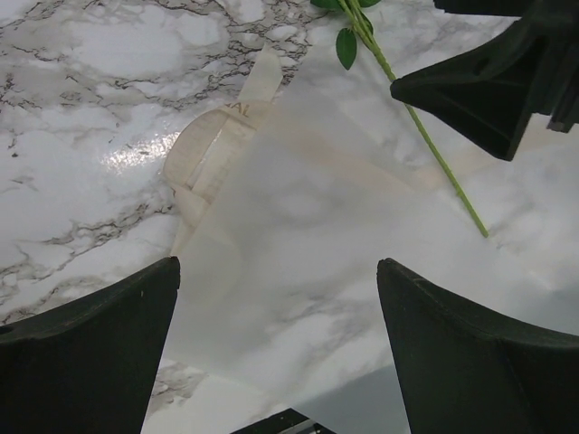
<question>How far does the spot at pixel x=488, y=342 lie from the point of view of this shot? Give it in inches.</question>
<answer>2.6in</answer>
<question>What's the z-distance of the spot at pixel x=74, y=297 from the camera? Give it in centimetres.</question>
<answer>28.7cm</answer>
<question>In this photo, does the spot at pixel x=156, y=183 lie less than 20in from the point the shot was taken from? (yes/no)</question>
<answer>Yes</answer>
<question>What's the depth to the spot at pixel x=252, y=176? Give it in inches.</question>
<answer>12.0in</answer>
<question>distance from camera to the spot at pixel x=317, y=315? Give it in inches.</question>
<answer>13.4in</answer>
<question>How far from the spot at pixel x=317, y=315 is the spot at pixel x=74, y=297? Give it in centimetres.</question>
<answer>21.2cm</answer>
